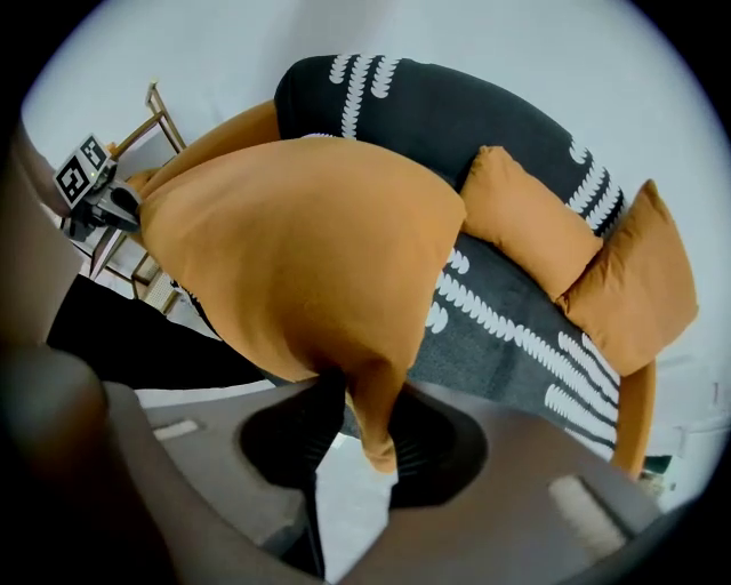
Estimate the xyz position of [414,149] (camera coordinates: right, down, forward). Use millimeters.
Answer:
(111, -340, 335)

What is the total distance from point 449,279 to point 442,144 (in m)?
0.31

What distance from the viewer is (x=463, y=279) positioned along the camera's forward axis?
0.973 feet

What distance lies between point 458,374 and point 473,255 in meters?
0.24

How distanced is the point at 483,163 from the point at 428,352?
0.34m

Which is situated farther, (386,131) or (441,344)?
(386,131)

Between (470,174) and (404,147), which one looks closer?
(470,174)

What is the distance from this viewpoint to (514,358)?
245mm

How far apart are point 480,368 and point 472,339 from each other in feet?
0.17

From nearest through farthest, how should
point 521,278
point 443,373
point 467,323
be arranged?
point 443,373
point 467,323
point 521,278

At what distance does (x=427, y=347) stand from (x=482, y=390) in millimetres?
128

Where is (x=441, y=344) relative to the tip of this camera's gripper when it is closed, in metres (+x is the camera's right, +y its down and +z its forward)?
(0.121, 0.029, 0.140)

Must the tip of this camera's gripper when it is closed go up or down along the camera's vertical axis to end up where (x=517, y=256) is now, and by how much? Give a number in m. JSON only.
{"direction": "up", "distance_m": 0.124}

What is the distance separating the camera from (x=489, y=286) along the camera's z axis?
11.86 inches

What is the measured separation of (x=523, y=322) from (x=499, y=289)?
0.08 m

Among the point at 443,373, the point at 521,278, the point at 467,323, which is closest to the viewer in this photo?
the point at 443,373

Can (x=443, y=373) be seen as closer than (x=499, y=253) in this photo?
Yes

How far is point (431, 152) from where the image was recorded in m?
0.32

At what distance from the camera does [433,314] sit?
261mm

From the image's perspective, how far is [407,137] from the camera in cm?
32.3

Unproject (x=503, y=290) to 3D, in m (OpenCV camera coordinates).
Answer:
(0.280, -0.001, 0.301)

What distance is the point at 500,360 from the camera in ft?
0.81

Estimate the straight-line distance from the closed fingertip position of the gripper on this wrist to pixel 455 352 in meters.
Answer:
0.20

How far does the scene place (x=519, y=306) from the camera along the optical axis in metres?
0.29

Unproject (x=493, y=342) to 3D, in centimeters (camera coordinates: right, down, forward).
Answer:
(22.5, 9.1, 25.9)

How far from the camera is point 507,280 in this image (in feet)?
1.02
